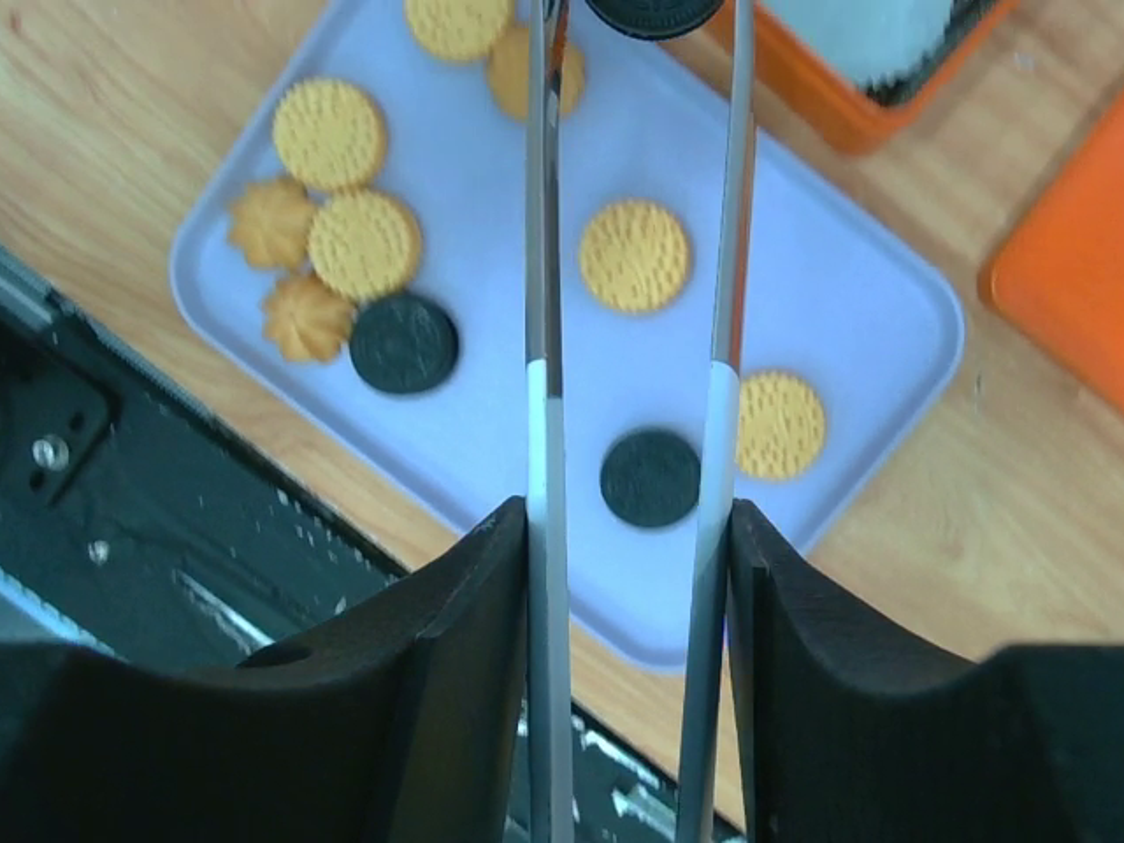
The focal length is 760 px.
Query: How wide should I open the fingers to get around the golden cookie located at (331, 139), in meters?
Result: 0.050
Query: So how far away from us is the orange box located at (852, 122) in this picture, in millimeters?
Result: 287
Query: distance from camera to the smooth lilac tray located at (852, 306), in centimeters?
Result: 33.4
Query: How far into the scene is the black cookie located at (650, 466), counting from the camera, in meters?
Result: 0.337
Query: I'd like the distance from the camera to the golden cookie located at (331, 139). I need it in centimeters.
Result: 32.3
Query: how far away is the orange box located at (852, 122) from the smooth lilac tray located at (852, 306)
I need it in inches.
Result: 3.1
